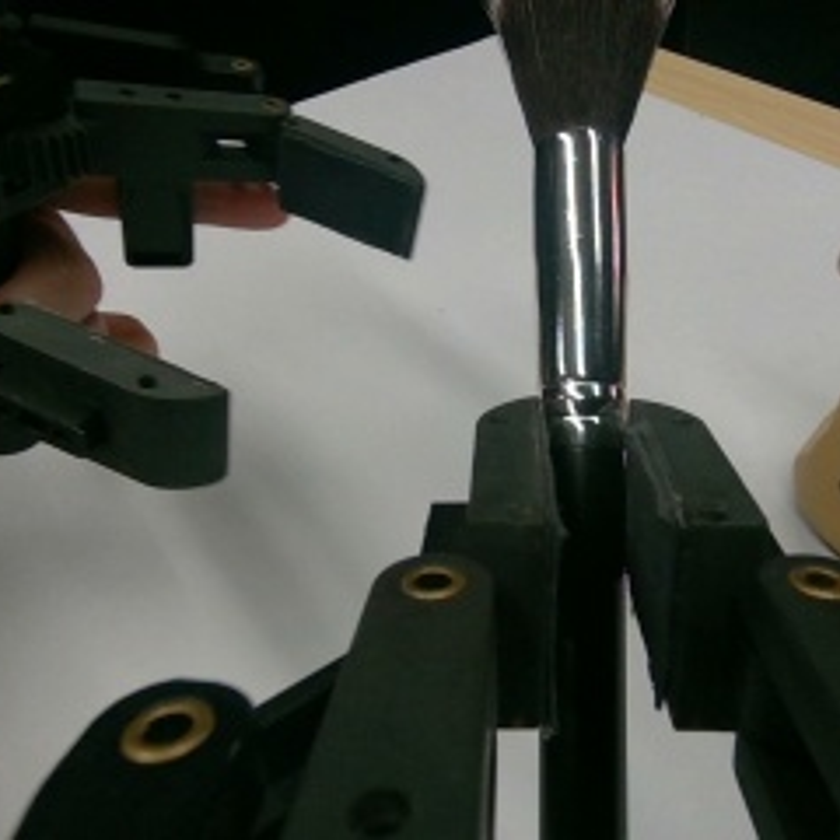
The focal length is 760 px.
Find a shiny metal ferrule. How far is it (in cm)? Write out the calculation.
Location: (579, 155)
Endpoints: (581, 131), (581, 442)
Size in pixels = 442 − 131 = 311 px
True size ≈ 3.6 cm
Distance from the camera = focal length × true size / size in pixels = 760 × 3.6 / 311 = 8.8 cm
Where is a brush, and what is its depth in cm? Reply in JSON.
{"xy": [575, 43], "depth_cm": 9.0}
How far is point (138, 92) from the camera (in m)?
0.177
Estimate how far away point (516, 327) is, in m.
0.327
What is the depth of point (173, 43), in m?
0.190
